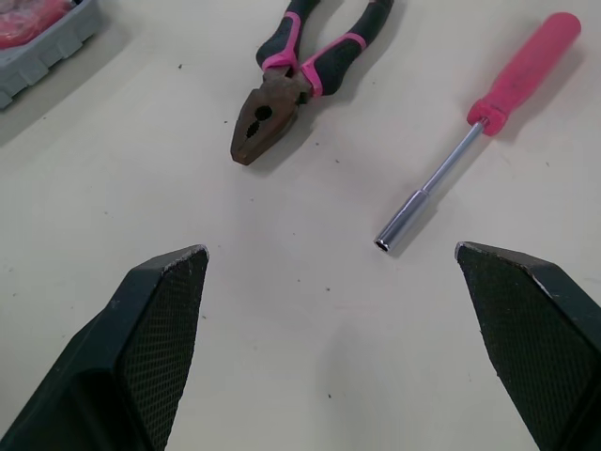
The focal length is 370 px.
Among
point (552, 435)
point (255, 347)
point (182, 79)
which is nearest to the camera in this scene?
point (552, 435)

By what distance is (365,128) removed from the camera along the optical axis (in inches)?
7.36

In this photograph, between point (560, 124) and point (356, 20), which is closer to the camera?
point (560, 124)

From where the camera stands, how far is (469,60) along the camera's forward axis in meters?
0.202

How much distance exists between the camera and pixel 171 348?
2.90 inches

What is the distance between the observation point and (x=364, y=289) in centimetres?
15.6

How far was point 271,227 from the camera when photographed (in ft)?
0.552

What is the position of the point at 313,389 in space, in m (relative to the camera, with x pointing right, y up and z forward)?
(0.004, -0.062, 0.141)

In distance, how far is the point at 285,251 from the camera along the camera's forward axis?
0.164 meters

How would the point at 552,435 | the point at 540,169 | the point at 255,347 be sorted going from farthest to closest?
the point at 540,169, the point at 255,347, the point at 552,435

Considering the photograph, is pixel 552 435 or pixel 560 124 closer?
pixel 552 435

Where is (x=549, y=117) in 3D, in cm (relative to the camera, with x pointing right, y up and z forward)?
(12.7, 5.6, 18.5)

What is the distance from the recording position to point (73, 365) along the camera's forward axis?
5.6cm

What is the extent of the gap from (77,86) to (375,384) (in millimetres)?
216

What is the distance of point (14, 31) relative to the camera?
0.192 m

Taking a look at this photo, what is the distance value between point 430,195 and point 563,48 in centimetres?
11.5

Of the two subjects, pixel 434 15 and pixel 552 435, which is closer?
pixel 552 435

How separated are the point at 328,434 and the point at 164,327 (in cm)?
9.3

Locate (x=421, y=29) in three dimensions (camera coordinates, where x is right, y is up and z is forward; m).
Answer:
(0.069, 0.115, 0.211)

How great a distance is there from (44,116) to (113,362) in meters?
0.195

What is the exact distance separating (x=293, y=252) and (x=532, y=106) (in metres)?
0.146

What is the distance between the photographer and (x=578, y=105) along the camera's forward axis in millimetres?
187

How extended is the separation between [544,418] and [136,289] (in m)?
0.080
